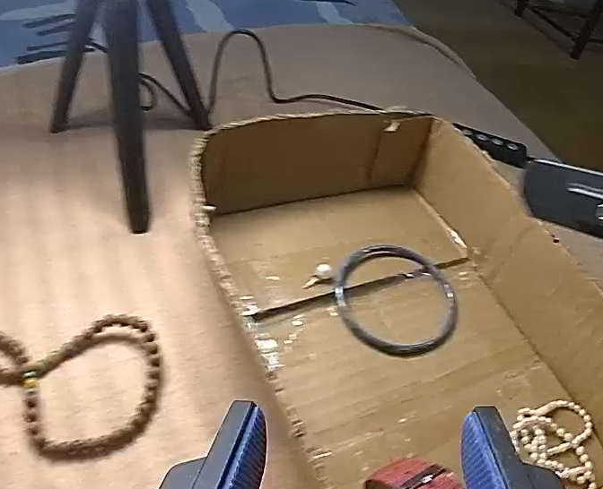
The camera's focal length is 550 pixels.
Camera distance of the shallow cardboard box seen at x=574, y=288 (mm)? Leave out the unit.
273
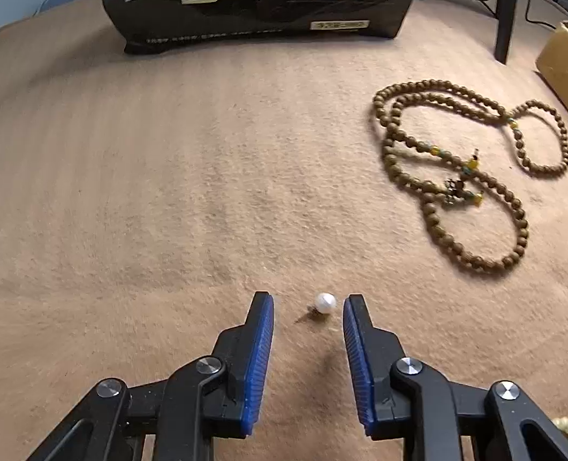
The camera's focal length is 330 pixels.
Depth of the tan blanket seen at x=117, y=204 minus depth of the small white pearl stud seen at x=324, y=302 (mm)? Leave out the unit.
25
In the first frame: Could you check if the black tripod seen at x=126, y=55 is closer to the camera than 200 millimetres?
No.
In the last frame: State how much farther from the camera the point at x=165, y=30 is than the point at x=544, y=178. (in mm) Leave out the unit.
36
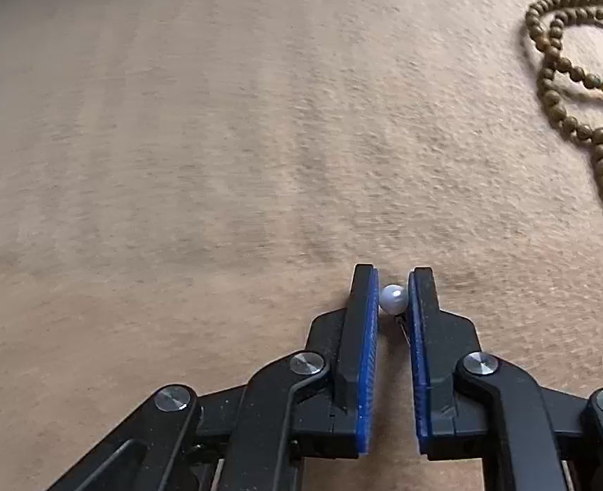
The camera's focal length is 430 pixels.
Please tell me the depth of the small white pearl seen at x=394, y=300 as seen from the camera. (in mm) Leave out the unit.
122
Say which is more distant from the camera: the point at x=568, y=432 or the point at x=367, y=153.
point at x=367, y=153
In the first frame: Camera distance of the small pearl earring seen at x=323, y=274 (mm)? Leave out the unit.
312
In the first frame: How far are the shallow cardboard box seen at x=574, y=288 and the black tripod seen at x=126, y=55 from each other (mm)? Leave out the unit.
282
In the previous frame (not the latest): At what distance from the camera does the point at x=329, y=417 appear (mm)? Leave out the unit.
119
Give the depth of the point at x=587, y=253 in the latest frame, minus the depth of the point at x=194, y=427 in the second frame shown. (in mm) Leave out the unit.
64
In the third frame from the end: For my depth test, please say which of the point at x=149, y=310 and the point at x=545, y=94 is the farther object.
point at x=545, y=94
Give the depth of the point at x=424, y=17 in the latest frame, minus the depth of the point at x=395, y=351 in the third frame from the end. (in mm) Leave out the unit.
-123
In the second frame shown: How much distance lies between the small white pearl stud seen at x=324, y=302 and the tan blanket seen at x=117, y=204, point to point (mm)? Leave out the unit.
117
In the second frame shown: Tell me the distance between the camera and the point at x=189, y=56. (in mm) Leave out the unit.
214
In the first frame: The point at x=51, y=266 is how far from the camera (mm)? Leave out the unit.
298
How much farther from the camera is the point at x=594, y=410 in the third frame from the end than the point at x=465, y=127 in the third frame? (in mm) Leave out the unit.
117
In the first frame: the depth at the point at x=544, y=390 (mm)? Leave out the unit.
275
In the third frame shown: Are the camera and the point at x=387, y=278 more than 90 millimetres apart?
Yes.
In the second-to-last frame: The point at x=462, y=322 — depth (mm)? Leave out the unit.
134
